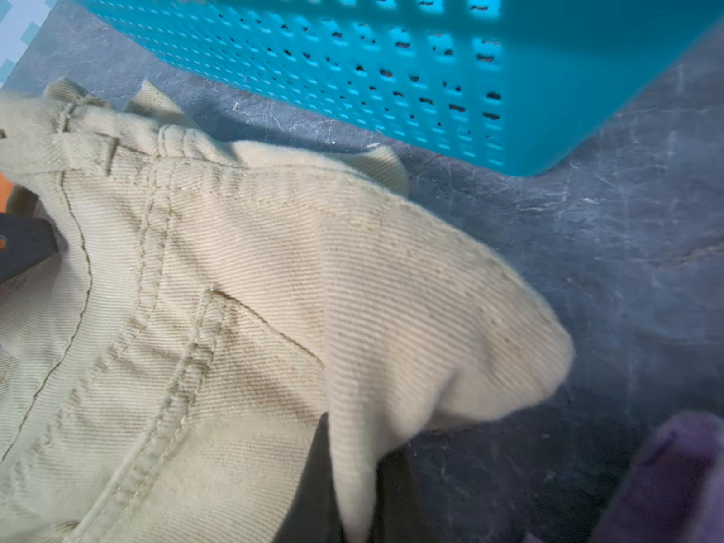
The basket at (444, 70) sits 8 cm from the camera.
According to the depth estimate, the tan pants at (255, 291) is 12 cm from the camera.
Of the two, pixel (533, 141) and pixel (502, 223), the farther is pixel (502, 223).
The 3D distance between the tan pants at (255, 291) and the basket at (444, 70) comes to 9 cm.
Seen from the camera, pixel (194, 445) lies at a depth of 11 cm.
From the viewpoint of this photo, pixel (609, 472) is 10 cm away.
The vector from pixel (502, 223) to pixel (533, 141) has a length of 4 cm.
